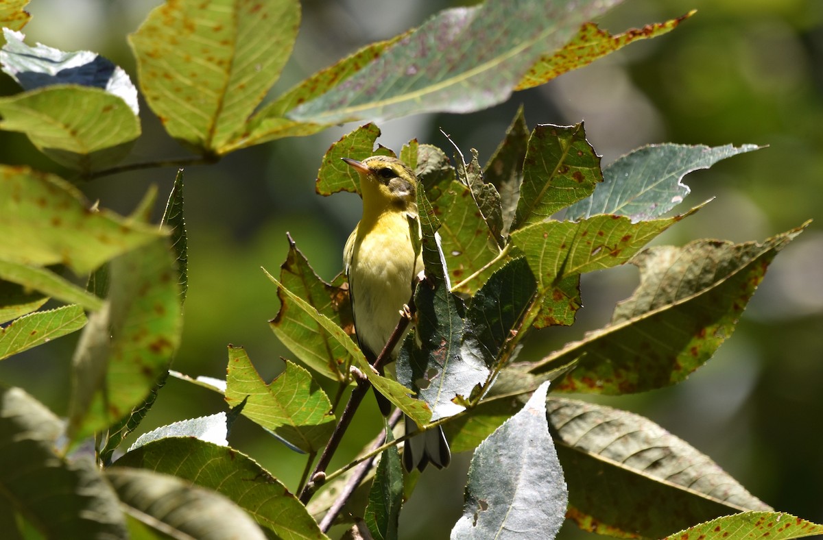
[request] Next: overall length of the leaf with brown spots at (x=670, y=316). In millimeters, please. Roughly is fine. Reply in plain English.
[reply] 87 mm end to end.
